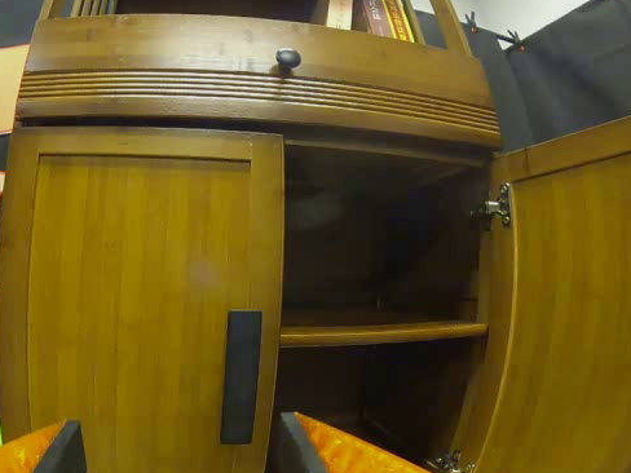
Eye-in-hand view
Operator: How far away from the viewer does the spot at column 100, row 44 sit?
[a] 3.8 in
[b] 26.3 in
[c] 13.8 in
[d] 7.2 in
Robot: [c] 13.8 in
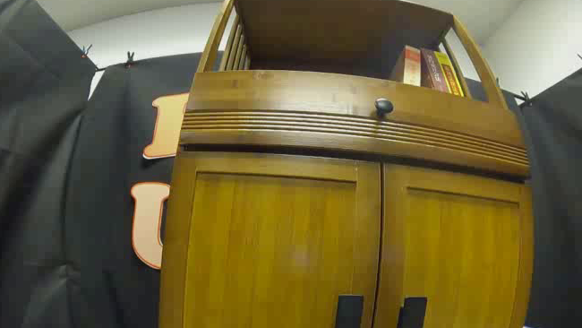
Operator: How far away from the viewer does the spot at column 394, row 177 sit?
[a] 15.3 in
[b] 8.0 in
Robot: [a] 15.3 in
